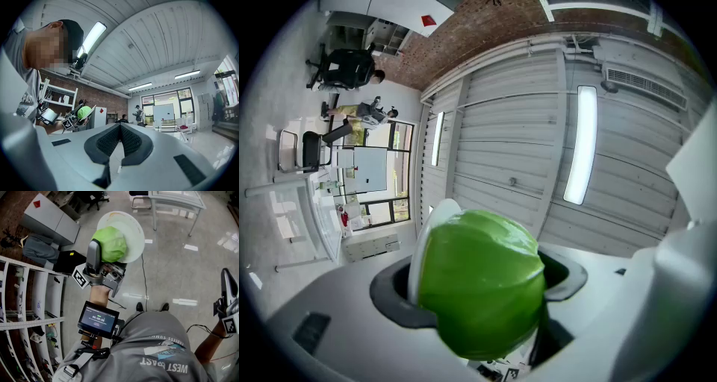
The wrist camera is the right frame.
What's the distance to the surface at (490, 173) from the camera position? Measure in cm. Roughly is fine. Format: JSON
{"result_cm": 199}
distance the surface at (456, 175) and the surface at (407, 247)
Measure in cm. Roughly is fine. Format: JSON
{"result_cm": 393}
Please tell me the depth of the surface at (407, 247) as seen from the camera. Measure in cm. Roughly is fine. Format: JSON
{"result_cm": 400}
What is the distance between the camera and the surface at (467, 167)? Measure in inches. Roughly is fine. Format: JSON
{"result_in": 92}
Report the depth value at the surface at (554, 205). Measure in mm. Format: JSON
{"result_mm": 1411}
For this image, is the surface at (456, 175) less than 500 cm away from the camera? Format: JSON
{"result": true}
